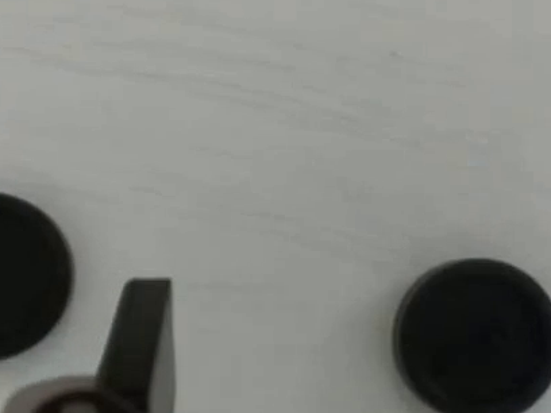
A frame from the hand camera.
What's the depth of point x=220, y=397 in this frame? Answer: About 18.7 centimetres
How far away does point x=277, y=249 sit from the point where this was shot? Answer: About 18.9 centimetres
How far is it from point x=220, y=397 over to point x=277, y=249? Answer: About 3.0 centimetres
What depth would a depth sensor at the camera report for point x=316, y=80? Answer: About 19.2 centimetres
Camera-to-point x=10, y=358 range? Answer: About 18.1 centimetres
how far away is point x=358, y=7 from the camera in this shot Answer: About 19.3 centimetres
